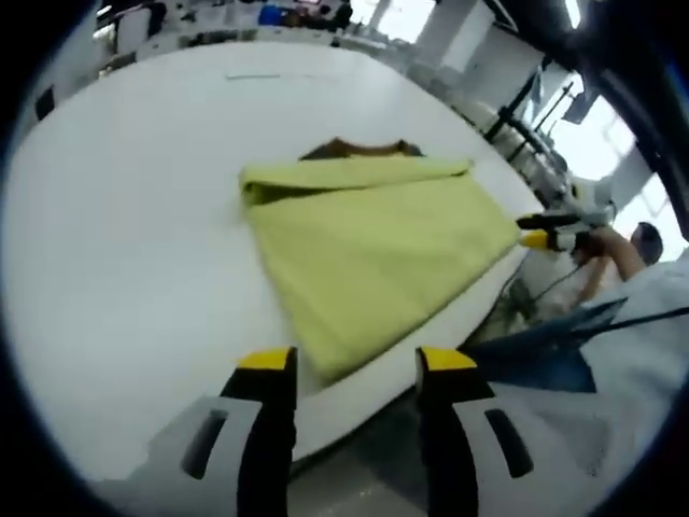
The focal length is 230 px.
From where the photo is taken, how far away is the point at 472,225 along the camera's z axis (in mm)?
268

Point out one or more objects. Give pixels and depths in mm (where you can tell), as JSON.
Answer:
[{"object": "white table", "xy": [118, 215]}, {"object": "yellow-green garment", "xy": [366, 242], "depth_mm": 191}]

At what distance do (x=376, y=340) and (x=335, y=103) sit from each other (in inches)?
15.30

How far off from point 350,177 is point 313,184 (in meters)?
0.046

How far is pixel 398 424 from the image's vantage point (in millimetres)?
126

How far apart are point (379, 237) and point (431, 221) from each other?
0.077 m

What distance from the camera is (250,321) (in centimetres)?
13.4

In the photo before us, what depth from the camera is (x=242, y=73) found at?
0.337 meters

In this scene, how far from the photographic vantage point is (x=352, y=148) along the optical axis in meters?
0.267

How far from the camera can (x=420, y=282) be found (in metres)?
0.188

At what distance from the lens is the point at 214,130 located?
21.7 centimetres

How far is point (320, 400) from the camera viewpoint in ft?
0.401

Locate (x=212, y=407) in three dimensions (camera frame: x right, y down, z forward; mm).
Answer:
(-50, 54, 55)

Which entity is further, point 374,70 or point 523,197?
point 374,70

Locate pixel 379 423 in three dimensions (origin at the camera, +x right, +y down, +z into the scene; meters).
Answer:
(0.017, 0.116, 0.124)

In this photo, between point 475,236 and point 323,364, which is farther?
point 475,236

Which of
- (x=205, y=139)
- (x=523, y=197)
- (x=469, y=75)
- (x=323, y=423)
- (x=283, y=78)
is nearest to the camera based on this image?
(x=323, y=423)

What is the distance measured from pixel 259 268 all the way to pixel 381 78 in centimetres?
77.3
